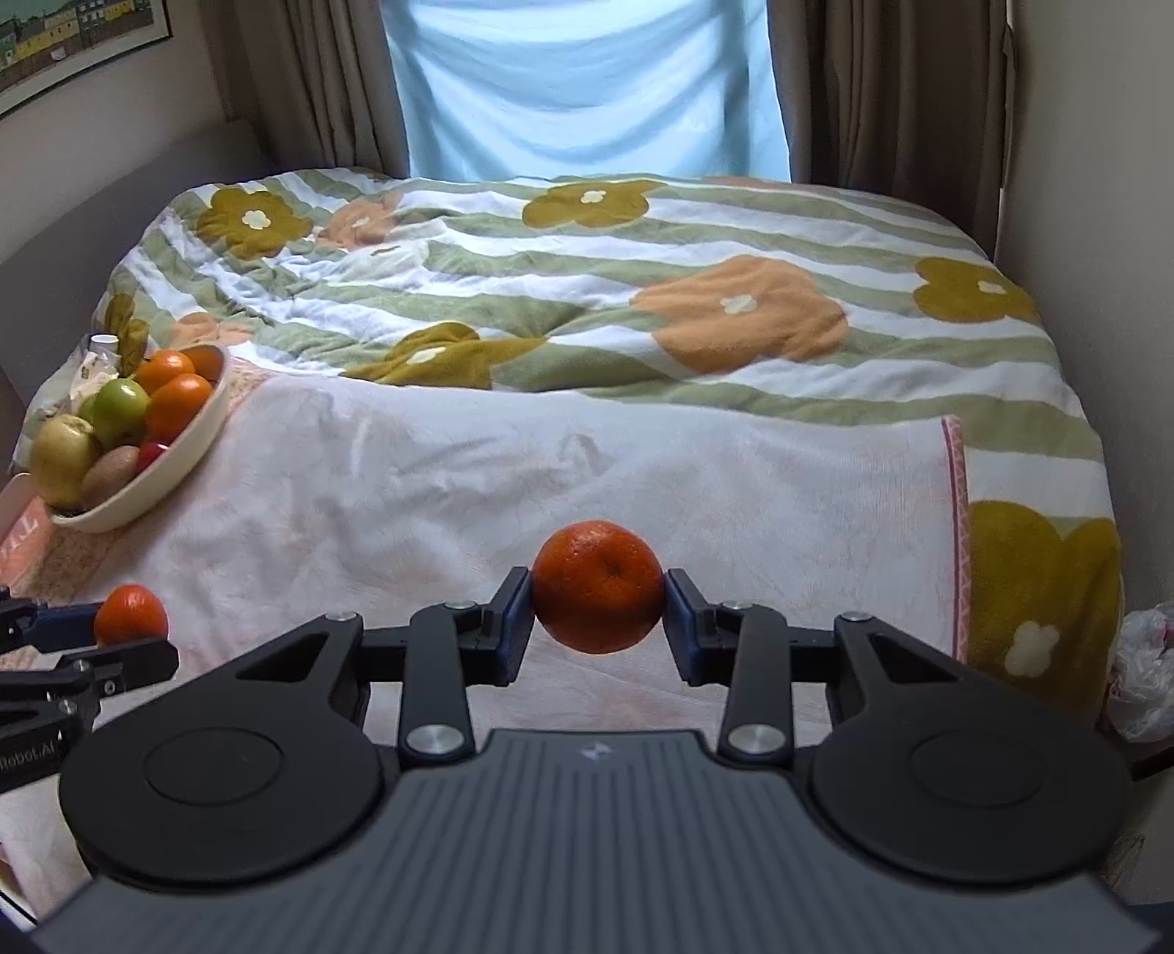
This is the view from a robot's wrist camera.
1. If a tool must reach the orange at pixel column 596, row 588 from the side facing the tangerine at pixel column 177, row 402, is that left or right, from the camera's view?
left
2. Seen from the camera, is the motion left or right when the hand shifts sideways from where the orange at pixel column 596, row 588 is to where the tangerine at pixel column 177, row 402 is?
left
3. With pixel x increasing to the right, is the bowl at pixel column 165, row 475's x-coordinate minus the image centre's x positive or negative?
negative
